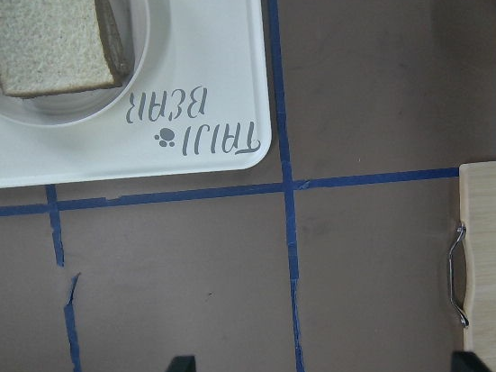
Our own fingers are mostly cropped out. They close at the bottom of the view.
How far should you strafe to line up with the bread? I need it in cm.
To line the gripper up with the bread, it needs to move 22.0 cm to the left.
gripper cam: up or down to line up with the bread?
In the camera picture, the vertical way to aim at the bread is up.
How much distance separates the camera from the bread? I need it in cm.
From the lens, the bread is about 37.7 cm away.
